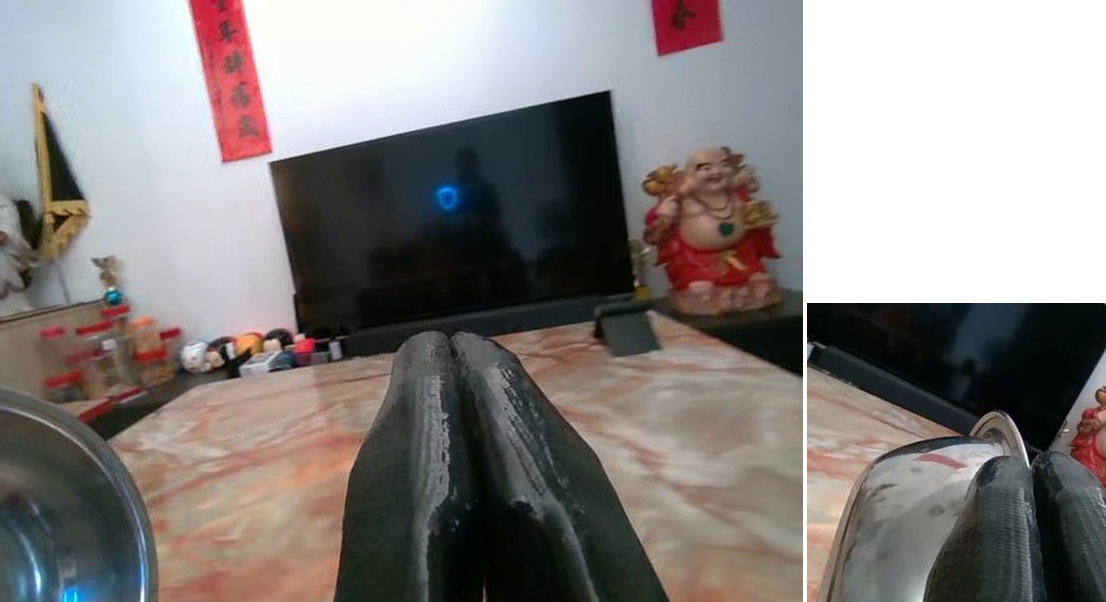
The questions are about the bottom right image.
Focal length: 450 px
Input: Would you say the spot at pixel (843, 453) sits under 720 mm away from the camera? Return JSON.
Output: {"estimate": true}
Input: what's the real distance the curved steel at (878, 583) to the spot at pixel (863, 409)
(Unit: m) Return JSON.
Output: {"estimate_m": 0.695}
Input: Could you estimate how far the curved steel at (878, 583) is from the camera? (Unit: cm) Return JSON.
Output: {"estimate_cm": 10.6}
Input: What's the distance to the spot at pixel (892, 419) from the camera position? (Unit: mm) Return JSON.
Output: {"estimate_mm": 811}
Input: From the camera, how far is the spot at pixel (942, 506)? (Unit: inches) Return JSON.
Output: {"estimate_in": 4.8}
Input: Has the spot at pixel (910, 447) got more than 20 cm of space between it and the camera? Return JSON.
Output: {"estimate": false}
